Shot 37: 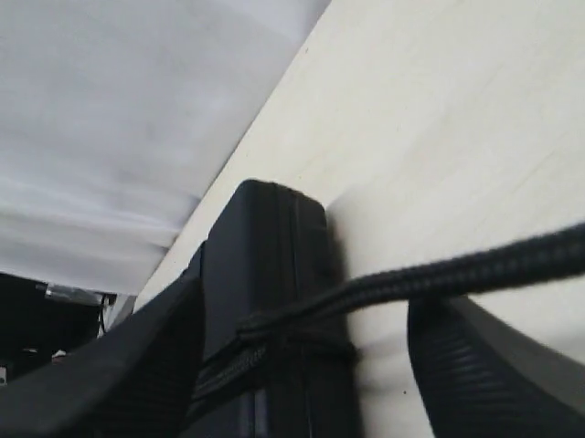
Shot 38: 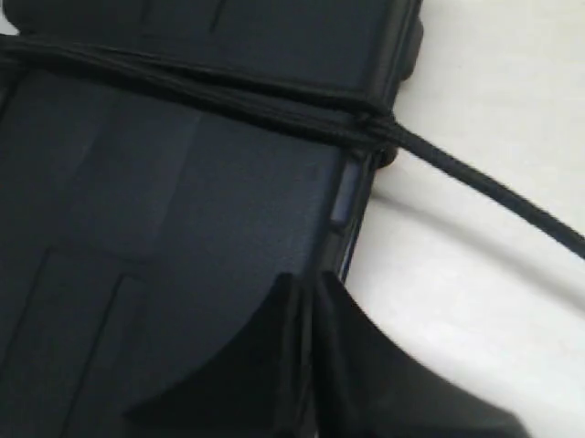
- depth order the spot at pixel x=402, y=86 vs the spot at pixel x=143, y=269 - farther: spot at pixel x=402, y=86
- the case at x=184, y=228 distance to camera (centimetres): 17.5
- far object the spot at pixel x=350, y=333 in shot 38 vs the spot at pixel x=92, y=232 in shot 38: spot at pixel x=92, y=232 in shot 38
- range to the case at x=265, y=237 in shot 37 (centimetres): 24.1
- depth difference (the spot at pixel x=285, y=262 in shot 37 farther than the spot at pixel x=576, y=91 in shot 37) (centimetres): 7.3
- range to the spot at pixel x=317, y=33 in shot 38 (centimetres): 18.2
